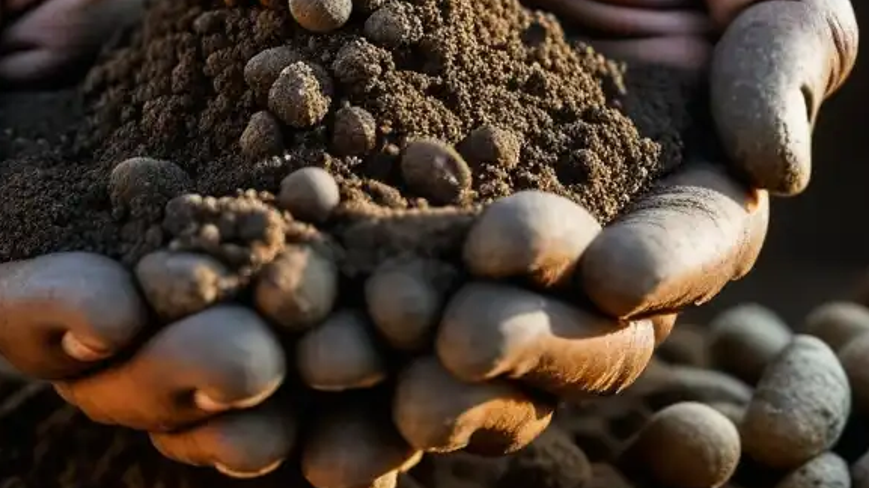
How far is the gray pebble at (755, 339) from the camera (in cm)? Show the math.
Edges: (768, 308), (717, 369)
Physical size ~ 1.9 cm
Apparent size = sqrt((768 - 717)**2 + (369 - 308)**2) = 80 px
Focal length ~ 2830 px
Distance = focal length * physical size / apparent size = 2830 * 1.9 / 80 = 67.2 cm
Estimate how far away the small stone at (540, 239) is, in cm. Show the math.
Edges: (467, 235), (598, 235)
Physical size ~ 2.4 cm
Apparent size = 598 - 467 = 131 px
Distance = focal length * physical size / apparent size = 2830 * 2.4 / 131 = 51.8 cm
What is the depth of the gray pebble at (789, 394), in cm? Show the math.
Edges: (826, 344), (764, 468)
Physical size ~ 3.0 cm
Apparent size = sqrt((826 - 764)**2 + (468 - 344)**2) = 139 px
Distance = focal length * physical size / apparent size = 2830 * 3.0 / 139 = 61.1 cm
